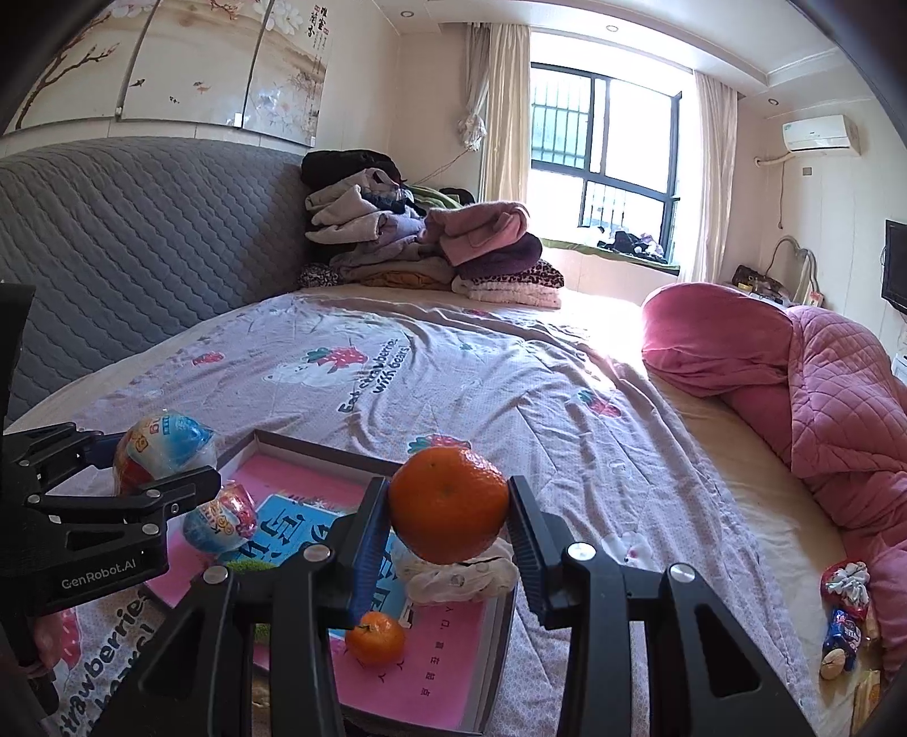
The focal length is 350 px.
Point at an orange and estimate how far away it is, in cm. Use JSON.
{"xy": [448, 500], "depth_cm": 9.5}
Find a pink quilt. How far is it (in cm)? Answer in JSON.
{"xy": [738, 356], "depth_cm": 51.1}
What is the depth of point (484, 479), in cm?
10.0
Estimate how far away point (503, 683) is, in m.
0.17
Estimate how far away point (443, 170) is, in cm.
226.1
